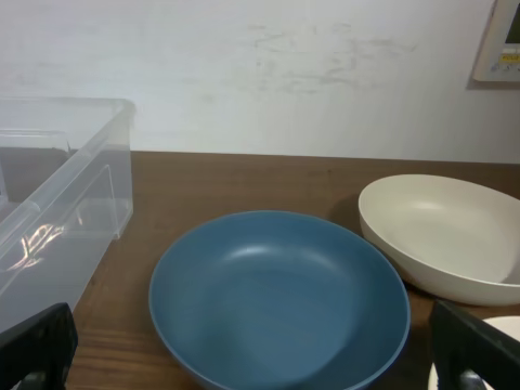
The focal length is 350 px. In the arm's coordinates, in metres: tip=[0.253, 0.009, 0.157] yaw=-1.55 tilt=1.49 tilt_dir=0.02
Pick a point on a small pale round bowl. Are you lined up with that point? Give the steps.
Small pale round bowl: pixel (475, 247)
Going straight down, the gripper lands: below the image
Error right in the image ≈ 0.267 m
Error up in the image ≈ 0.256 m
Image right, in the arm's axes = (cos(yaw), sin(yaw)) = (cos(-1.55), sin(-1.55)) = (0.021, -1.000)
Image up, in the arm's axes = (-sin(yaw), cos(yaw)) = (1.000, 0.021)
Move = error right × image right + error up × image up = 0.267 × (0.021, -1.000) + 0.256 × (1.000, 0.021) = (0.262, -0.262) m
Target = tip + move = (0.253, 0.009) + (0.262, -0.262) = (0.515, -0.253) m
Length of the move = √(0.262² + (-0.262)²) = 0.371 m
Lined up (within 0.02 m)? 0.371 ≥ 0.02, so no
